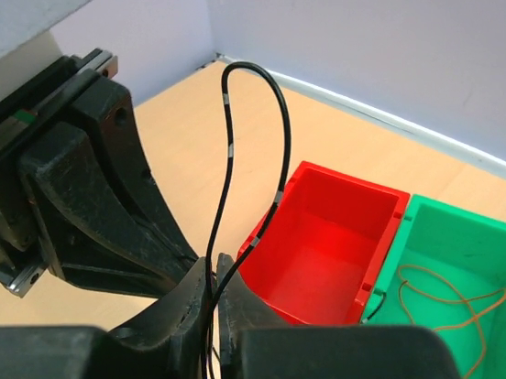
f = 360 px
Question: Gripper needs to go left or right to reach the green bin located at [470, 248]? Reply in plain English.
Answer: The green bin located at [470, 248] lies to the gripper's right.

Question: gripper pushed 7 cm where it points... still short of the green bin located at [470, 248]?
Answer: Yes.

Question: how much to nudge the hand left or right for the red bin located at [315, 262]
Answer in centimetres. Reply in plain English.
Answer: Measured sideways from the fingers, the position of the red bin located at [315, 262] is 10.6 cm to the right.

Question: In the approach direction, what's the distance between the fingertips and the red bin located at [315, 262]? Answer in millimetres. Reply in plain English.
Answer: The forward offset of the red bin located at [315, 262] from the gripper's fingertips along the gripper's axis is 143 mm.

